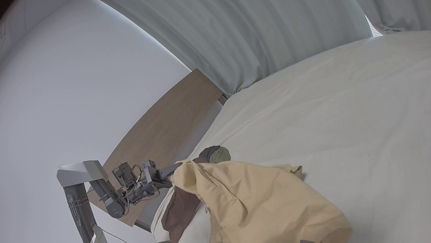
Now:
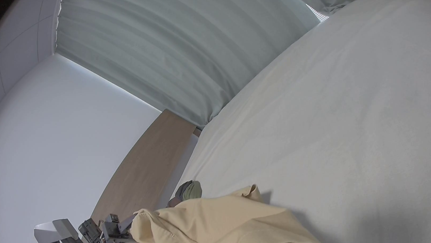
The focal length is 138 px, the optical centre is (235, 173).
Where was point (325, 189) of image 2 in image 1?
[347, 182]
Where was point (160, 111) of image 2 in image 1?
[189, 70]
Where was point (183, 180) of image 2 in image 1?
[206, 143]
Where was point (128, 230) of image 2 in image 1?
[169, 177]
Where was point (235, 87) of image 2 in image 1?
[273, 66]
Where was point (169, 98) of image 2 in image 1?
[202, 59]
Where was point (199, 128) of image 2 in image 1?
[225, 96]
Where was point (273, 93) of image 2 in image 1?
[316, 91]
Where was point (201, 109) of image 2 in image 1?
[233, 78]
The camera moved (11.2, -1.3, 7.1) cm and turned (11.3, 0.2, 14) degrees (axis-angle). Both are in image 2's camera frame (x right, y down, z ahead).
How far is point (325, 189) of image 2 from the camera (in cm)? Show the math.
Match in image 1: (347, 182)
Lens distortion: too large to triangulate
Depth by eye ≈ 16.2 cm
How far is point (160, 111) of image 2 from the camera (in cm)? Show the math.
Match in image 1: (189, 70)
Lens distortion: too large to triangulate
Depth by eye ≈ 132.5 cm
